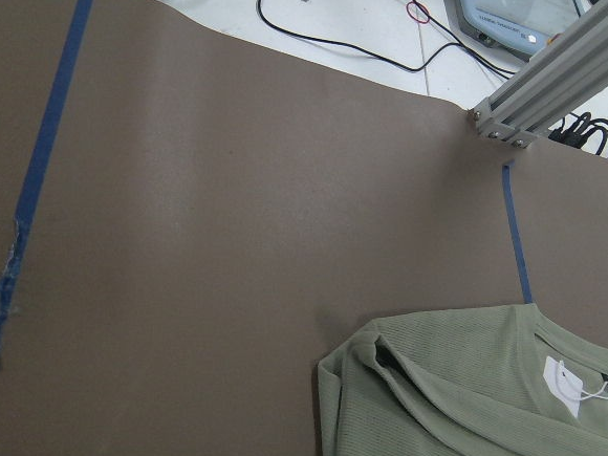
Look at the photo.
How far is the spot at pixel (x=536, y=84) beyond the spot at pixel (x=81, y=127) as seen from the camera? Give it in millimeters.

96 mm

How far is the spot at pixel (x=496, y=258) beyond the spot at pixel (x=53, y=26) as seen from the camera? Give it in millimeters.

81 mm

How far is the spot at pixel (x=65, y=88) beyond the spot at pixel (x=85, y=364) as seen from the camera? Give it in millimeters.

64 mm

